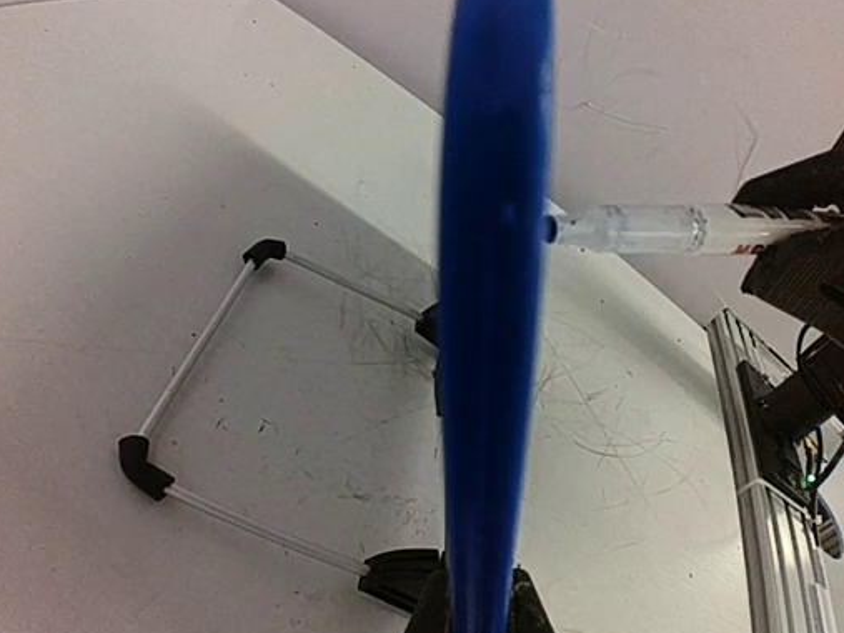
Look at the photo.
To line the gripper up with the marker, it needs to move 37 millimetres right.
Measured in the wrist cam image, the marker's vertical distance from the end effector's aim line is 59 millimetres up.
